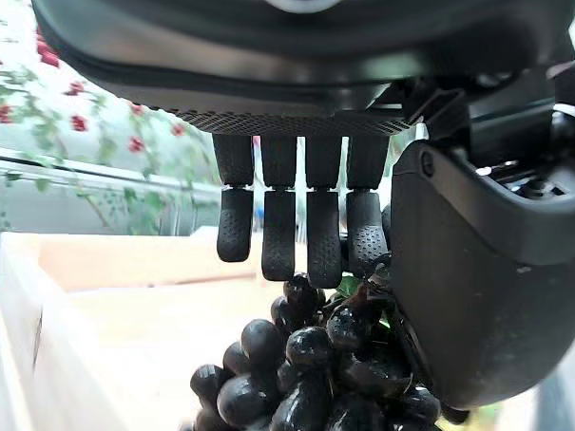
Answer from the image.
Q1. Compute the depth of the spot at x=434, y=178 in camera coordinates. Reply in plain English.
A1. The range from the camera to the spot at x=434, y=178 is 6.1 centimetres.

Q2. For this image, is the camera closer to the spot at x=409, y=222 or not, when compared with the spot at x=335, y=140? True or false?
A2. true

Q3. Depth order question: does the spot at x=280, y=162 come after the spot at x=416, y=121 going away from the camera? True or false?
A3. true

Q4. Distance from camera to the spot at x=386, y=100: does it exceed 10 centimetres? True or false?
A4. false

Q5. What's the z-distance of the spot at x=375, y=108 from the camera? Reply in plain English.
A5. The z-distance from the camera to the spot at x=375, y=108 is 7.7 centimetres.

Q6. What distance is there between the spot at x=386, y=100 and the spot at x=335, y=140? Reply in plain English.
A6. The spot at x=386, y=100 and the spot at x=335, y=140 are 4.9 centimetres apart.

